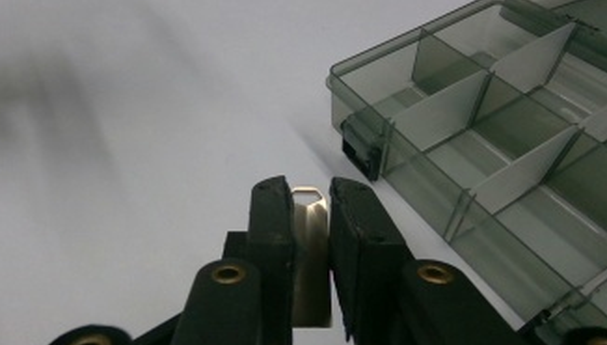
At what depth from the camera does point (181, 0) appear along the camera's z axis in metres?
0.349

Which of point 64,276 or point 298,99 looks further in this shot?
point 298,99

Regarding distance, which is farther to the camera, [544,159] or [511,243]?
[544,159]

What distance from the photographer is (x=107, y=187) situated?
22.5 cm

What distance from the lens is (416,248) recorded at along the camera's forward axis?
0.639 feet

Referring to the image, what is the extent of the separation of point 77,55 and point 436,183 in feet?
0.939

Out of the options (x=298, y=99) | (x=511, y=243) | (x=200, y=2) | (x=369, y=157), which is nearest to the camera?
(x=511, y=243)

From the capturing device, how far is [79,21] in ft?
1.112

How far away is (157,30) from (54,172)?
0.148 meters

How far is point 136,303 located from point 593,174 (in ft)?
0.700

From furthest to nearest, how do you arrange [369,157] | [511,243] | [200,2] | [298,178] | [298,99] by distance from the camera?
[200,2] → [298,99] → [298,178] → [369,157] → [511,243]

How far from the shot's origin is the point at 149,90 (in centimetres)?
27.7

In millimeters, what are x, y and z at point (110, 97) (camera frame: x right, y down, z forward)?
(-134, -52, 275)

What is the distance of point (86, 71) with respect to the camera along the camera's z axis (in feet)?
0.965

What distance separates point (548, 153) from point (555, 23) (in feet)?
0.324

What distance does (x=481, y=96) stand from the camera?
0.216 m

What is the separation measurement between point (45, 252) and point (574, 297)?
0.758 ft

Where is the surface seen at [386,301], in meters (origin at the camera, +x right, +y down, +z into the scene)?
(0.015, 0.024, 0.074)

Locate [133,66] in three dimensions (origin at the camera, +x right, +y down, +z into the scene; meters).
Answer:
(-0.127, -0.079, 0.295)

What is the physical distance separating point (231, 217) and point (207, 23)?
189mm

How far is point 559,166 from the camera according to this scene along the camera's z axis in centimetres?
19.8

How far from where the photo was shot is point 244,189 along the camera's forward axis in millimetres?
220

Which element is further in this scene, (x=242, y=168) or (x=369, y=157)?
(x=242, y=168)
